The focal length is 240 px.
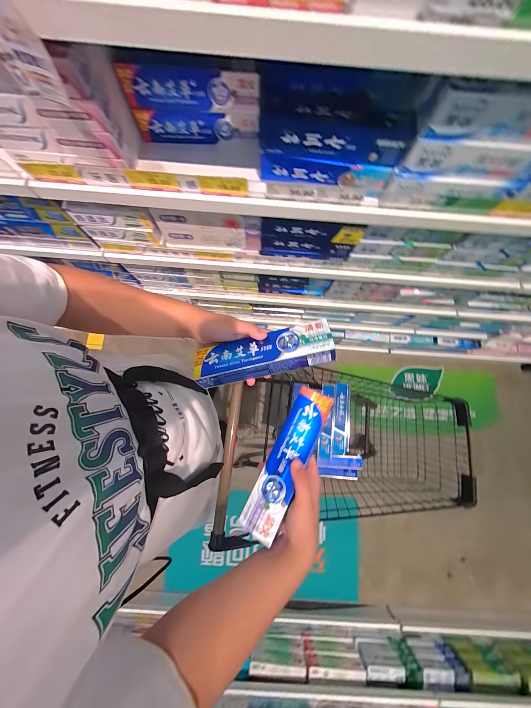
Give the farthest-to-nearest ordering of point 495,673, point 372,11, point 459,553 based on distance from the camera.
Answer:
point 459,553
point 495,673
point 372,11

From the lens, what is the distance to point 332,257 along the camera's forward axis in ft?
2.06

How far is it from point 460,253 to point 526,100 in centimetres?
33.3

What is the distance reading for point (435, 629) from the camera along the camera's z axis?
43.11 inches

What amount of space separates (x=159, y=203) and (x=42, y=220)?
1.117ft

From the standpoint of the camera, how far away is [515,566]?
4.137ft

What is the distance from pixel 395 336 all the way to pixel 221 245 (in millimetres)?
982

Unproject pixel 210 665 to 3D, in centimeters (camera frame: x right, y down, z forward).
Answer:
(-6.1, 34.3, 26.0)

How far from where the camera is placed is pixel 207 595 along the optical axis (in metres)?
0.31

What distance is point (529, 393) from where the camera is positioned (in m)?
1.62

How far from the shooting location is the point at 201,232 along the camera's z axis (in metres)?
0.57

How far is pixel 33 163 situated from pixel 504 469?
2429 millimetres

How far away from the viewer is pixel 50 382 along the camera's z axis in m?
0.22

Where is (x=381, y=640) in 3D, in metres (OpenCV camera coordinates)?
(0.513, 1.270, 1.044)

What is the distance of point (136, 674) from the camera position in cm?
23.2

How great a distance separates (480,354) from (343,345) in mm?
748

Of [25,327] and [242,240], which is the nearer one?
[25,327]

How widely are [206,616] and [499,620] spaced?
1.82 metres

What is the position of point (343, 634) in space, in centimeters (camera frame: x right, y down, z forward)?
(35.0, 126.3, 106.2)

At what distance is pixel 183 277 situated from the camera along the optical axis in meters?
0.79

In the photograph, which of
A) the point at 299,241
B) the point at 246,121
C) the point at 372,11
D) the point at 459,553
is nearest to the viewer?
the point at 372,11

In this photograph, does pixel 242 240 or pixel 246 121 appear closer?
pixel 246 121

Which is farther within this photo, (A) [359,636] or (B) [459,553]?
(B) [459,553]
